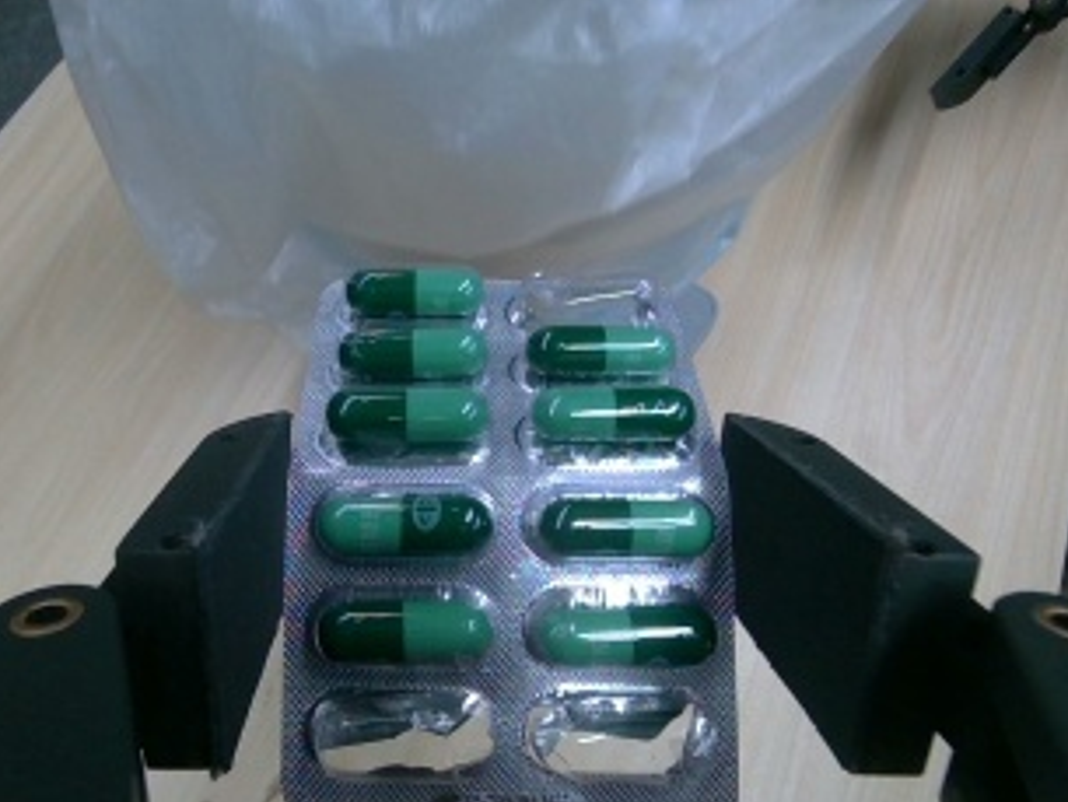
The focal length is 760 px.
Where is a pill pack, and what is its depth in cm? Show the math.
Position in the image: (512, 681)
Endpoints: (288, 549), (730, 549)
Size in pixels = 730 - 288 = 442 px
Real size ≈ 4.9 cm
Distance from the camera = focal length * real size / size in pixels = 760 * 4.9 / 442 = 8.4 cm
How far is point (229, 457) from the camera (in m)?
0.083
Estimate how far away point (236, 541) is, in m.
0.073
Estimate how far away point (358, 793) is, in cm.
7.9
